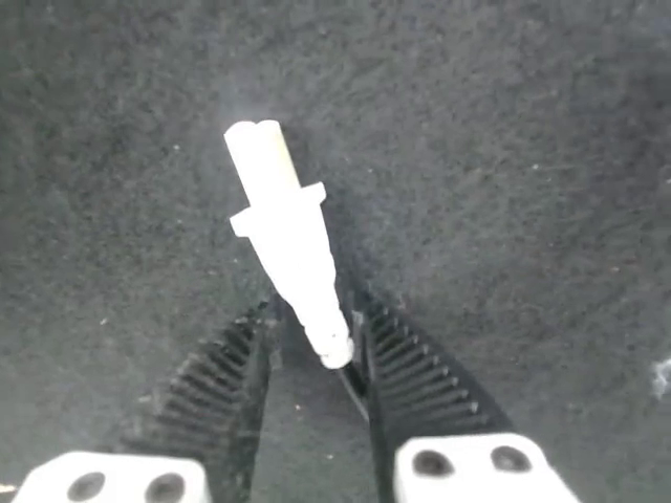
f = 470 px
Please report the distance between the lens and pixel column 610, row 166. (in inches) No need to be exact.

Its depth is about 4 in.

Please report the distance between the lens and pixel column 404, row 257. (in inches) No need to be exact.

Its depth is about 5 in.

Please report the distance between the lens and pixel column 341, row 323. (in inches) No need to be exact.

Its depth is about 5 in.

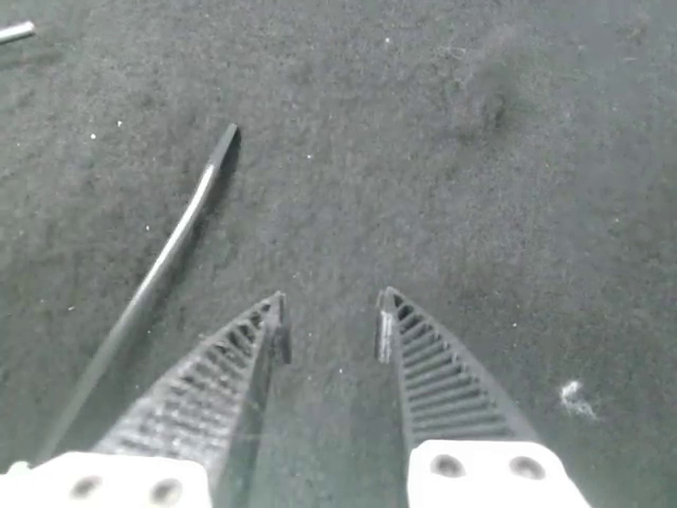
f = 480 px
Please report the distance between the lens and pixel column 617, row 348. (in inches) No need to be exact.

Its depth is about 6 in.

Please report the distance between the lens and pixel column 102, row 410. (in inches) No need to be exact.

Its depth is about 6 in.

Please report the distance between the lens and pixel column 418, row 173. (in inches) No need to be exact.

Its depth is about 7 in.

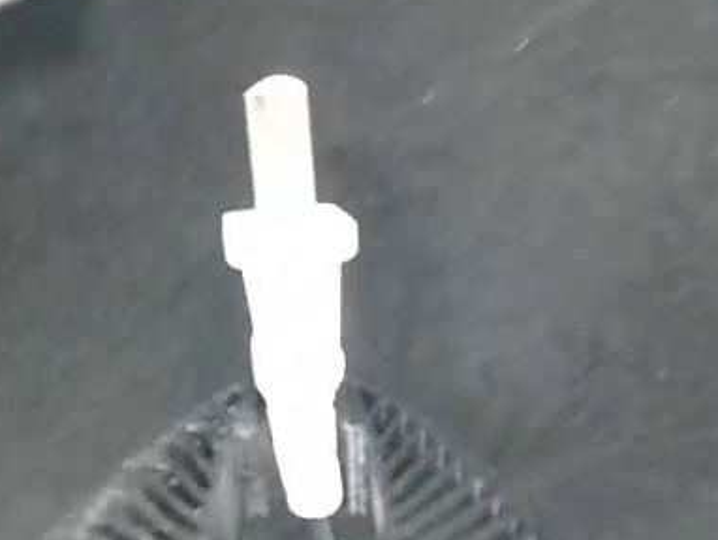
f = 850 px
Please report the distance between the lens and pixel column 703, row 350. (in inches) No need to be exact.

Its depth is about 6 in.

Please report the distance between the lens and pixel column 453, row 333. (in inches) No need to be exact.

Its depth is about 6 in.

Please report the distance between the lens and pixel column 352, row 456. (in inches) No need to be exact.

Its depth is about 5 in.

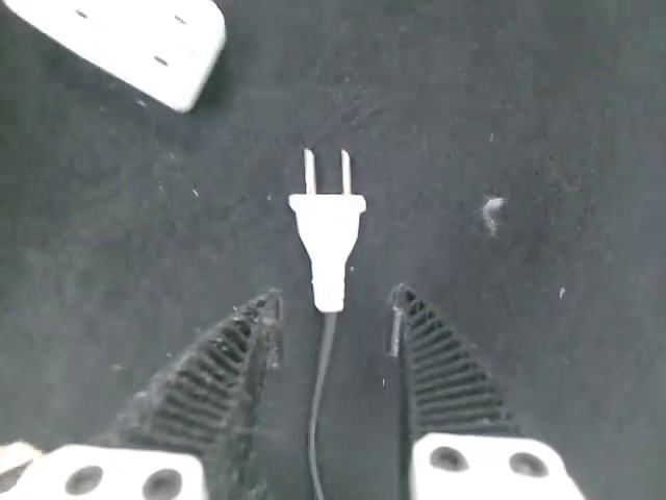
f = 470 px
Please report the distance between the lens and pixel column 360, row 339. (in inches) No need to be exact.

Its depth is about 7 in.

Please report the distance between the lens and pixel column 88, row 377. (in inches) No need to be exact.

Its depth is about 6 in.

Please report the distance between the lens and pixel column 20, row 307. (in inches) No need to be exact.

Its depth is about 6 in.

